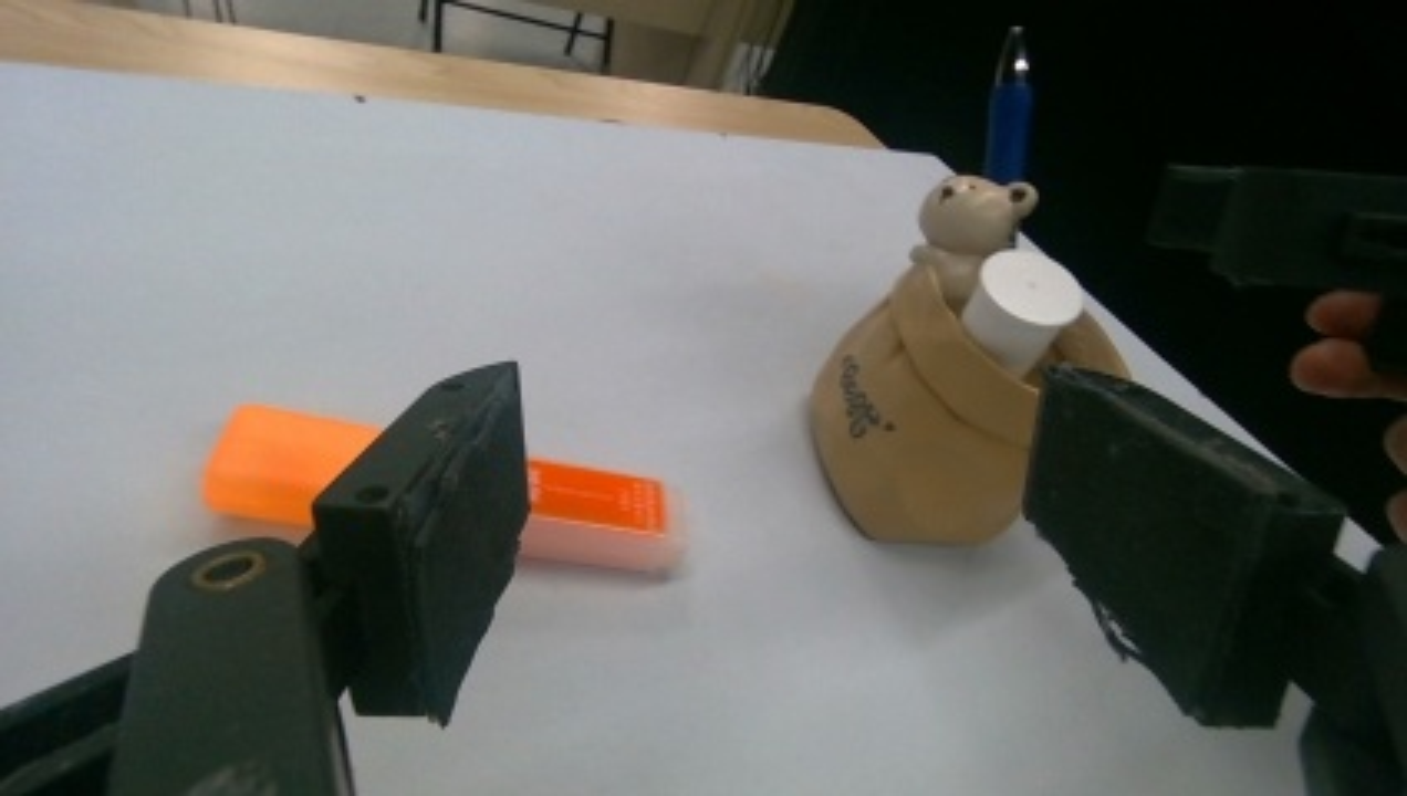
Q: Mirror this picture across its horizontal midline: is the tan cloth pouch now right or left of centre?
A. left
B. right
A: B
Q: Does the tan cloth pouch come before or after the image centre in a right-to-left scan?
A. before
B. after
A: A
